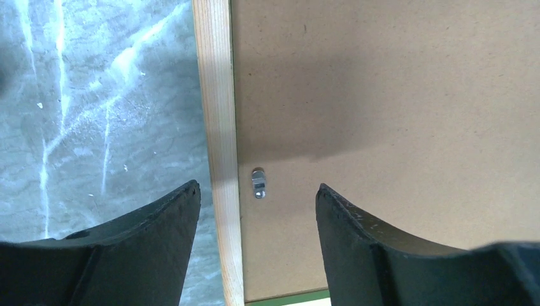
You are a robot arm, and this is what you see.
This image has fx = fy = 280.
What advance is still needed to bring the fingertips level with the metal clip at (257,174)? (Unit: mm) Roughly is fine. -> around 18 millimeters
